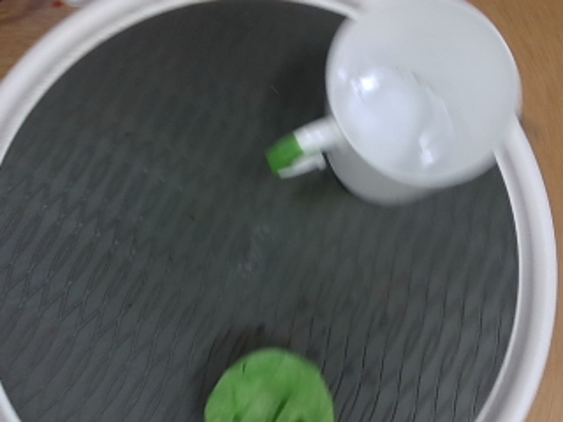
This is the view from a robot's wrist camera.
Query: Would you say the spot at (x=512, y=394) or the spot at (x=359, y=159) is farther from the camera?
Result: The spot at (x=512, y=394)
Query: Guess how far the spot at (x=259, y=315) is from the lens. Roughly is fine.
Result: 0.27 m
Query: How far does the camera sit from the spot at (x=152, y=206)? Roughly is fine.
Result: 0.28 m
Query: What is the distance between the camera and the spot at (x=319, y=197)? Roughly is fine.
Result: 0.28 m
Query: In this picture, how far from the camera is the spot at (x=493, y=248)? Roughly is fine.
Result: 0.28 m
